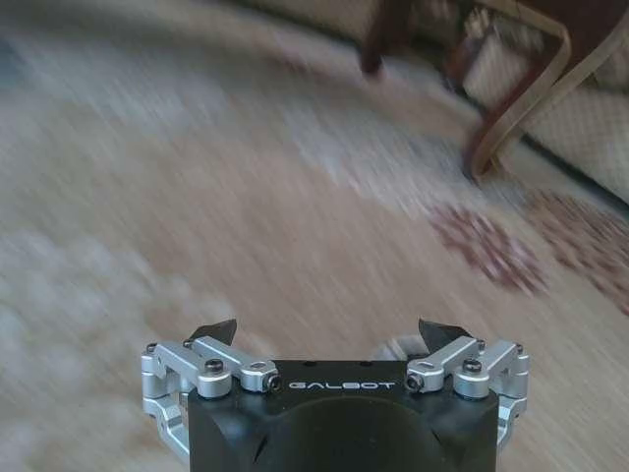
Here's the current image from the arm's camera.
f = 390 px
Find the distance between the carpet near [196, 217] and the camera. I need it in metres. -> Approximately 0.438 m.
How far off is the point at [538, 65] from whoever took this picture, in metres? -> Approximately 0.725 m.
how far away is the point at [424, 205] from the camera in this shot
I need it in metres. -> Approximately 0.671 m.
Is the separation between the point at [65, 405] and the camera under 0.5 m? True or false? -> True.
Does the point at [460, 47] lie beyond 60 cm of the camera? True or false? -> True.
